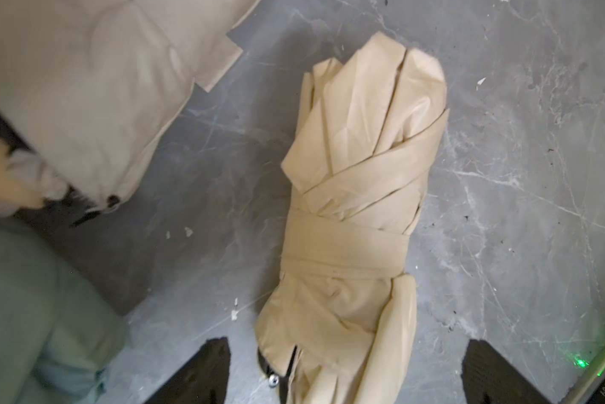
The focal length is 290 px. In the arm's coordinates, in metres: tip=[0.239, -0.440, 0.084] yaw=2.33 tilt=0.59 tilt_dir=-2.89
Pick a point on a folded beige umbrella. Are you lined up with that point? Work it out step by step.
Folded beige umbrella: pixel (356, 221)
Where the gripper would land: (323, 324)
Gap right in the image ≈ 0.012 m
Gap up in the image ≈ 0.041 m
Image right, in the arm's axes = (cos(yaw), sin(yaw)) = (cos(2.33), sin(2.33)) = (-0.688, 0.725)
Image up, in the arm's axes = (-sin(yaw), cos(yaw)) = (-0.725, -0.688)
Move = gap right × image right + gap up × image up = 0.012 × (-0.688, 0.725) + 0.041 × (-0.725, -0.688) = (-0.038, -0.020) m
Goal = tip + move = (0.239, -0.440) + (-0.038, -0.020) = (0.201, -0.460) m
Length of the move = √((-0.038)² + (-0.020)²) = 0.043 m
Lined up (within 0.02 m)? 0.043 ≥ 0.02, so no
